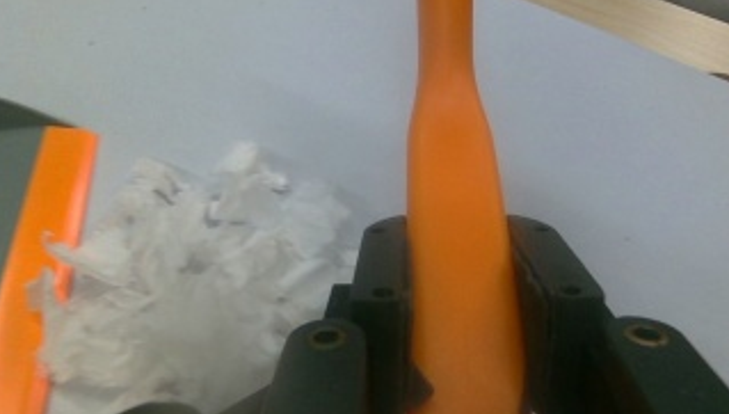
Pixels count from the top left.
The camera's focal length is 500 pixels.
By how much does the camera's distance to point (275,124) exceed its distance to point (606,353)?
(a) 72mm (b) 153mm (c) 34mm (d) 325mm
(b) 153mm
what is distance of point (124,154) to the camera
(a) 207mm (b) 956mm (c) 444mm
(a) 207mm
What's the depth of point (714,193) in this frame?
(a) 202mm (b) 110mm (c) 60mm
(a) 202mm
